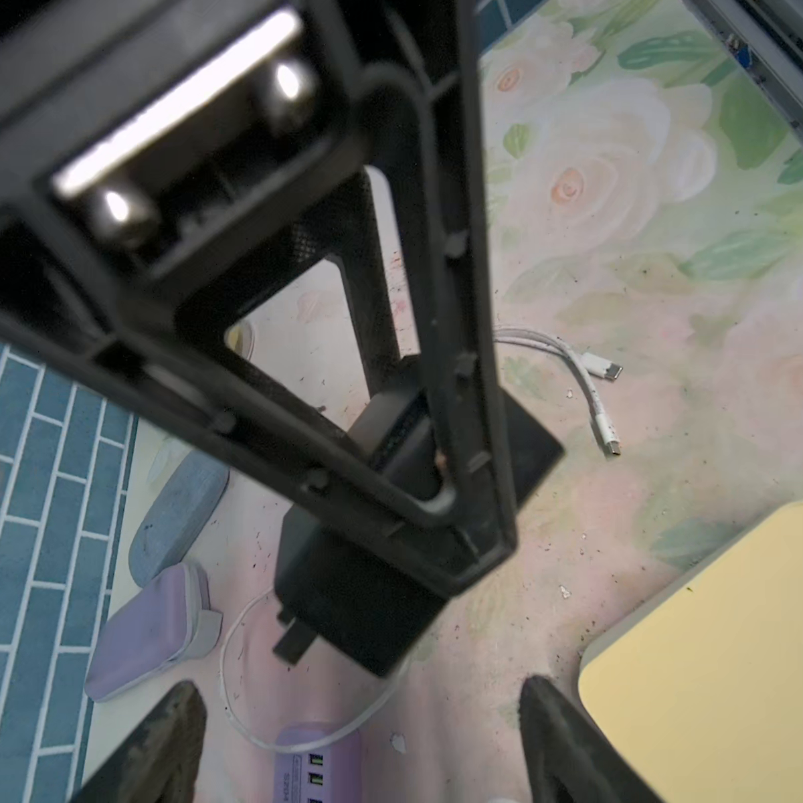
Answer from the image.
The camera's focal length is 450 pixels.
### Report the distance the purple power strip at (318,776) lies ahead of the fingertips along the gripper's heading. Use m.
Roughly 0.097 meters.

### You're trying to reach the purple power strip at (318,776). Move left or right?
Left, judging by the image.

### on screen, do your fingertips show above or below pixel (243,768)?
The fingertips appear above pixel (243,768) in the 2D image.

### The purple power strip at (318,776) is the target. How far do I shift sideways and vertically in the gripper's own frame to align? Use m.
Shift 0.026 meters to the left and 0.219 meters down.

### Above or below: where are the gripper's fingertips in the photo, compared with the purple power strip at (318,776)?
The gripper's fingertips appear above the purple power strip at (318,776) in the photo.

